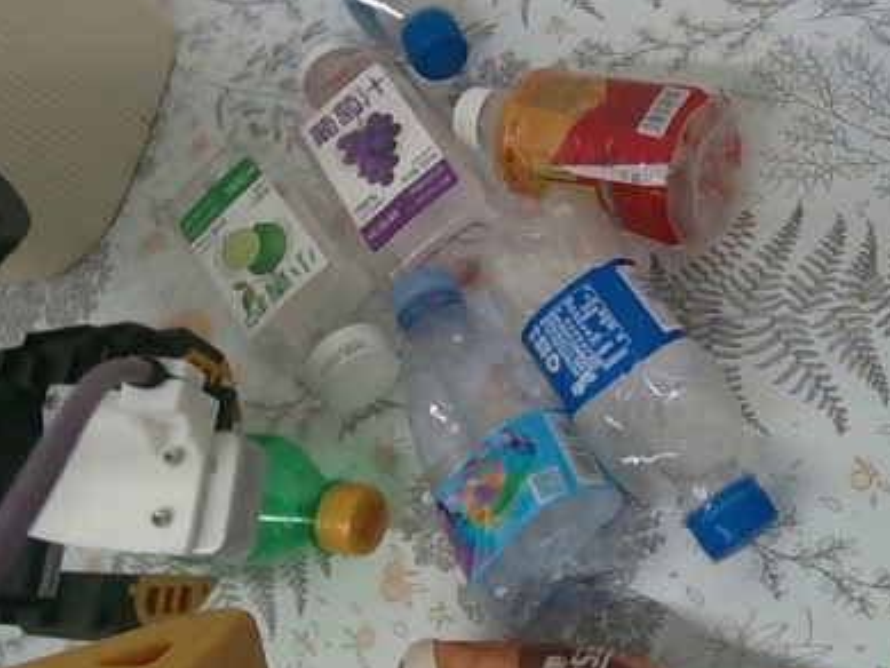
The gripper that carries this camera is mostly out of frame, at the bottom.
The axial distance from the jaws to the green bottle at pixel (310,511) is 23.3 cm.
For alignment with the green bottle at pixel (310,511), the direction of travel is left.
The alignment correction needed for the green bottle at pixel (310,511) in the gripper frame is 11.3 cm left and 16.3 cm down.
